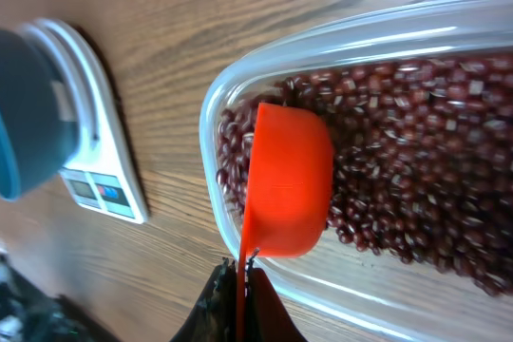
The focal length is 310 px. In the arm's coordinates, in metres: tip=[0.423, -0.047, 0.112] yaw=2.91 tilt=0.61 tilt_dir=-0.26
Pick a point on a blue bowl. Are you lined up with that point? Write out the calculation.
Blue bowl: pixel (18, 139)
Spot straight below the gripper: (279, 248)
Error right in the picture: about -0.237 m
Error up in the picture: about -0.005 m, ignoring height (the point only appears above the landing spot because of the viewpoint)
Picture right, in the arm's axes = (cos(yaw), sin(yaw)) = (cos(2.91), sin(2.91)) = (-0.973, 0.230)
Picture up, in the arm's axes = (-sin(yaw), cos(yaw)) = (-0.230, -0.973)
Move = error right * picture right + error up * picture up = -0.237 * (-0.973, 0.230) + (-0.005) * (-0.230, -0.973) = (0.232, -0.050) m
New position = tip + move = (0.423, -0.047) + (0.232, -0.050) = (0.655, -0.097) m
Length of the move = sqrt(0.232^2 + (-0.050)^2) = 0.237 m
Lined up (within 0.02 m)? 0.237 >= 0.02, so no
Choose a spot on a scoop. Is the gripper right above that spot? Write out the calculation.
Scoop: pixel (289, 194)
Spot straight below the gripper: (279, 248)
Error right in the picture: about 0.001 m
Error up in the picture: about 0.021 m
Picture right, in the arm's axes = (cos(yaw), sin(yaw)) = (cos(2.91), sin(2.91)) = (-0.973, 0.230)
Picture up, in the arm's axes = (-sin(yaw), cos(yaw)) = (-0.230, -0.973)
Move = error right * picture right + error up * picture up = 0.001 * (-0.973, 0.230) + 0.021 * (-0.230, -0.973) = (-0.006, -0.020) m
New position = tip + move = (0.423, -0.047) + (-0.006, -0.020) = (0.417, -0.067) m
Length of the move = sqrt((-0.006)^2 + (-0.020)^2) = 0.021 m
Lined up (within 0.02 m)? 0.021 >= 0.02, so no
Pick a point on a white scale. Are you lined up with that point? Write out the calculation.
White scale: pixel (96, 174)
Spot straight below the gripper: (279, 248)
Error right in the picture: about -0.279 m
Error up in the picture: about -0.074 m, ignoring height (the point only appears above the landing spot because of the viewpoint)
Picture right, in the arm's axes = (cos(yaw), sin(yaw)) = (cos(2.91), sin(2.91)) = (-0.973, 0.230)
Picture up, in the arm's axes = (-sin(yaw), cos(yaw)) = (-0.230, -0.973)
Move = error right * picture right + error up * picture up = -0.279 * (-0.973, 0.230) + (-0.074) * (-0.230, -0.973) = (0.288, 0.008) m
New position = tip + move = (0.423, -0.047) + (0.288, 0.008) = (0.711, -0.039) m
Length of the move = sqrt(0.288^2 + 0.008^2) = 0.288 m
Lined up (within 0.02 m)? 0.288 >= 0.02, so no
